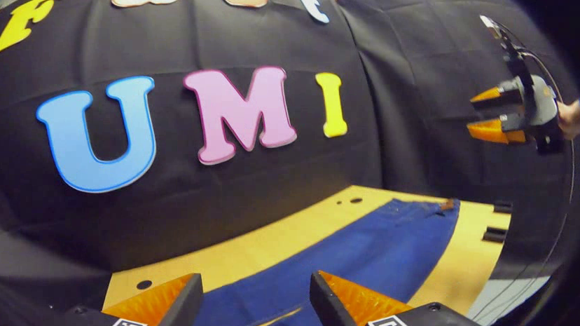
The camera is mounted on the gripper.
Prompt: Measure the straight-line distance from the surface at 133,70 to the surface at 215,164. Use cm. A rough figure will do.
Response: 39

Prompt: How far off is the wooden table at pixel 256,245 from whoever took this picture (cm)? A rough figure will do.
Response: 66

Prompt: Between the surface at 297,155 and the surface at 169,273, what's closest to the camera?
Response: surface at 169,273

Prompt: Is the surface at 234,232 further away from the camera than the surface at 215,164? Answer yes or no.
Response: Yes

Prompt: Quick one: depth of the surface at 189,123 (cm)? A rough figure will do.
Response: 55

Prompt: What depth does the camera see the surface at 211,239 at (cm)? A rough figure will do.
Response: 66

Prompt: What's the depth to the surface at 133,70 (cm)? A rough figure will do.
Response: 44

